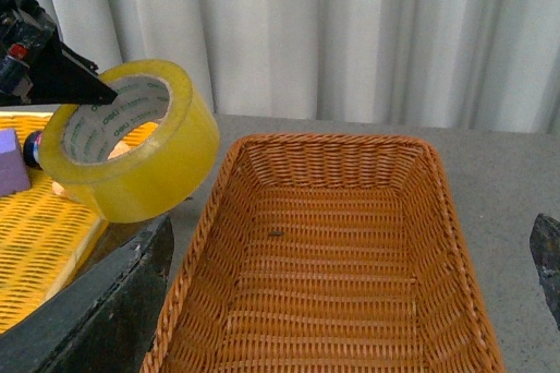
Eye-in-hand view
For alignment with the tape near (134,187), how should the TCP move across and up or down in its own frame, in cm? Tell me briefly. Shift 11.9 centimeters left and 10.1 centimeters down.
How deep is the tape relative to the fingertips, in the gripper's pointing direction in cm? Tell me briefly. About 14.4 centimeters along the axis.
